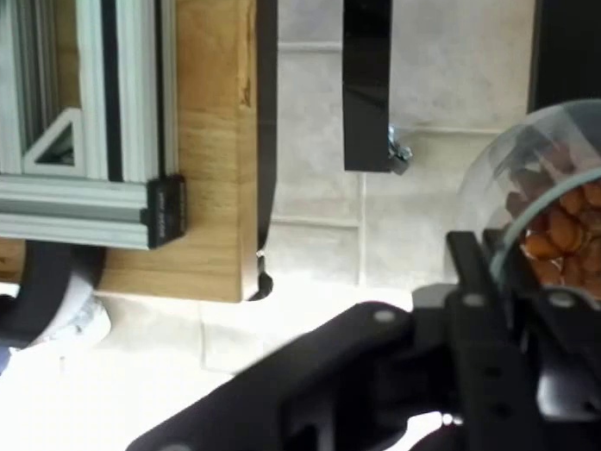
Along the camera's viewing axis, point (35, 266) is 39.6 cm out.
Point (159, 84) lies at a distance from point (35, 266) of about 13.4 cm.
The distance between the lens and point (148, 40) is 34.7 cm.
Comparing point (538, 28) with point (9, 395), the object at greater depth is point (9, 395).
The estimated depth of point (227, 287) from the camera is 39.7 cm.
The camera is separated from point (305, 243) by 118.8 cm.
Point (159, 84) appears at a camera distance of 36.0 cm.
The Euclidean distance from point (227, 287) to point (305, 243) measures 79.4 cm.
